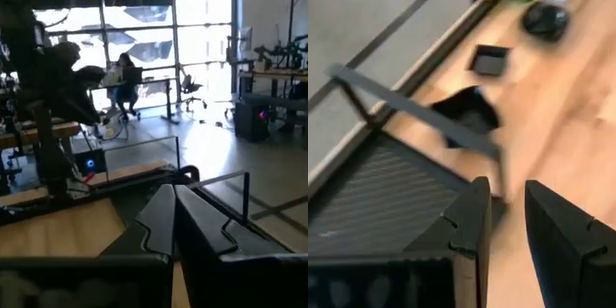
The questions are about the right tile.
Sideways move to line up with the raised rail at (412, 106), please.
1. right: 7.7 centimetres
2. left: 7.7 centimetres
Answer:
2.
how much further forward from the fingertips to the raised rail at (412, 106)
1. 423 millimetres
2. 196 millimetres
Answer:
2.
